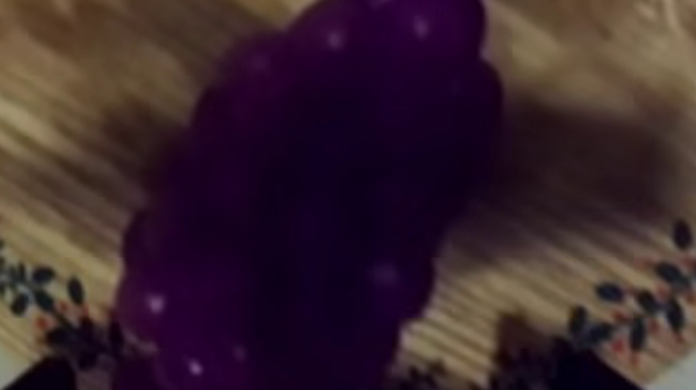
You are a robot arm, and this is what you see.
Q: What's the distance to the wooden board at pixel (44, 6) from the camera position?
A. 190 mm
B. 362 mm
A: A. 190 mm
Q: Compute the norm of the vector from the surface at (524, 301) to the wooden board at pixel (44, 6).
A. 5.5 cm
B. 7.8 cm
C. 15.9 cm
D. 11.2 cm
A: C. 15.9 cm
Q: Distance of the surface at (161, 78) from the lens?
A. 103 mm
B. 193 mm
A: B. 193 mm
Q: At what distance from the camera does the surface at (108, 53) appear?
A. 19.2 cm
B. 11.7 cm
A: A. 19.2 cm
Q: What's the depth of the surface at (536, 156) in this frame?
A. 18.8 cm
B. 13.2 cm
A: A. 18.8 cm
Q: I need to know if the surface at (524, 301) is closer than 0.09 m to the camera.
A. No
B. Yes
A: A. No
